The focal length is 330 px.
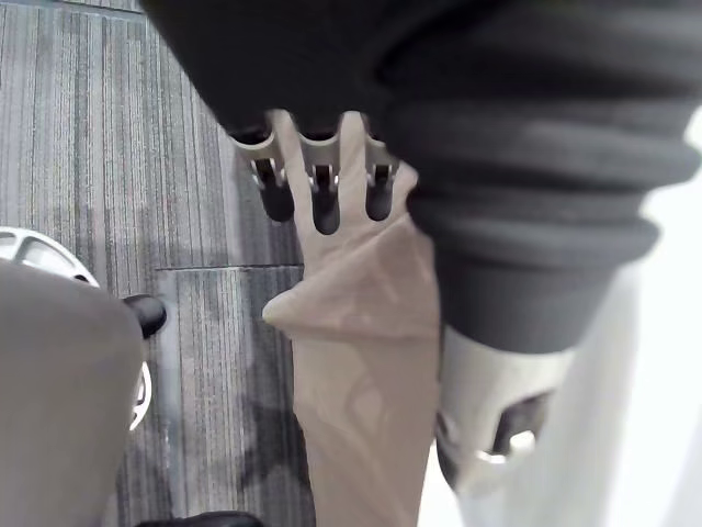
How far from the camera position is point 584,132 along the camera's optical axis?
47 mm

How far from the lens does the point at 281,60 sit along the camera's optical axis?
0.220 ft

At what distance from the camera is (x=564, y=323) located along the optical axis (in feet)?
0.199

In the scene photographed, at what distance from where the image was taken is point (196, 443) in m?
0.531

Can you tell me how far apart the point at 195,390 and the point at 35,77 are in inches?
22.09

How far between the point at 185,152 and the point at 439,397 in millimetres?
652

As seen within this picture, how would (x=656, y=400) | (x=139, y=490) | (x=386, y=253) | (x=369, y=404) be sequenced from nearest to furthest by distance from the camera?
1. (x=656, y=400)
2. (x=386, y=253)
3. (x=369, y=404)
4. (x=139, y=490)

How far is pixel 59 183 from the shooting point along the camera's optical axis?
51.1cm

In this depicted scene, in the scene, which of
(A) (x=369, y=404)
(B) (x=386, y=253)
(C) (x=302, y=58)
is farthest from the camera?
(A) (x=369, y=404)

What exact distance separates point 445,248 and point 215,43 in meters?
0.062

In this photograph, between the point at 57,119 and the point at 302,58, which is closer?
the point at 302,58

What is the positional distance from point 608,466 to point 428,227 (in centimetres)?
6.4

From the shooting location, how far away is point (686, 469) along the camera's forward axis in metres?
0.076

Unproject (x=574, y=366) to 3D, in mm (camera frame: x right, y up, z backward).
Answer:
(65, -28, -100)

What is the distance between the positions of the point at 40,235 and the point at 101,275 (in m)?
0.096

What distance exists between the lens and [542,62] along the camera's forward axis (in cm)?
4.3

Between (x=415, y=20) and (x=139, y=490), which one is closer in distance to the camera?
(x=415, y=20)

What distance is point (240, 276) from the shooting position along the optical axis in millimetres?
593

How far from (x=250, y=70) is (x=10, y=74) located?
72.9 cm

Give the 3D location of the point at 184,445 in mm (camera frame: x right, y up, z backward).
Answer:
(-278, -274, -524)

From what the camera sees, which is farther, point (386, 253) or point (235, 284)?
point (235, 284)

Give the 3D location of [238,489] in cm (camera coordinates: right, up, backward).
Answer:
(-20.0, -35.5, -54.3)

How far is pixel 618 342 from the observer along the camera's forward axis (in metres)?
0.096
